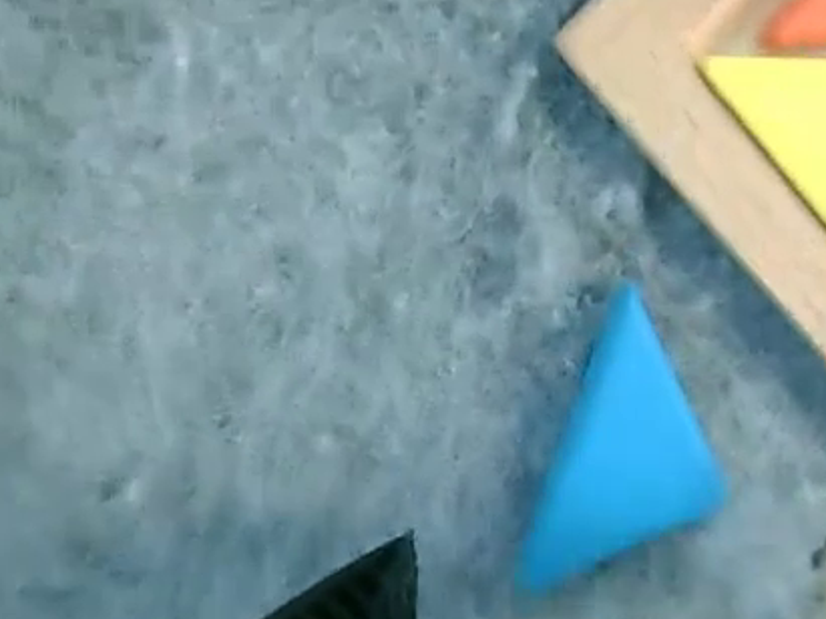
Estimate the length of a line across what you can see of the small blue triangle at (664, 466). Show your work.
Actual size ≈ 2.4 cm
Endpoints: (565, 430), (721, 488)
Apparent size = √((721 − 565)² + (488 − 430)²) = 166 px
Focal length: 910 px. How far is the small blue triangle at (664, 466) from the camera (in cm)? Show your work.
Distance = focal length × actual size / apparent size = 910 × 2.4 / 166 = 13.2 cm
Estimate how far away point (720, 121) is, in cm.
10.9
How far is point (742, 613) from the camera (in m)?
0.146
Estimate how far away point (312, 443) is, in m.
0.136
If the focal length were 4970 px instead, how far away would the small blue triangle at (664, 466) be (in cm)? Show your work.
Distance = focal length × actual size / apparent size = 4970 × 2.4 / 166 = 71.9 cm
